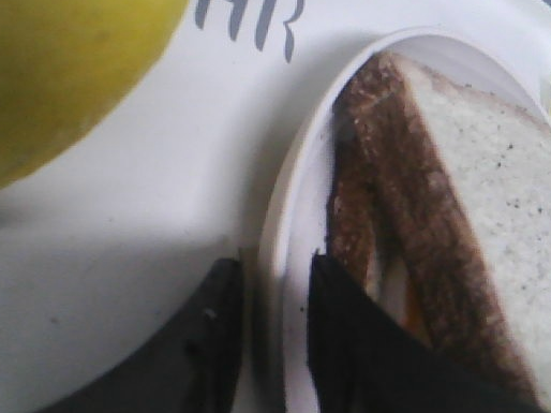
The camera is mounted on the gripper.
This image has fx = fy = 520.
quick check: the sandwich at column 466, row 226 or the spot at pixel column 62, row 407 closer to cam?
The spot at pixel column 62, row 407
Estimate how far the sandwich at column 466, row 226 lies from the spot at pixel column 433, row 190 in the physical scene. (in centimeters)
About 1.2 centimeters
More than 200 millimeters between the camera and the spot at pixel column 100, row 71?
No
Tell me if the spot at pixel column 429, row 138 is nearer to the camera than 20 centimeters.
Yes
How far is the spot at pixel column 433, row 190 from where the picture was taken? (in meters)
About 0.130 meters
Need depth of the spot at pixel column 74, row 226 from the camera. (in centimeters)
About 11.4 centimeters
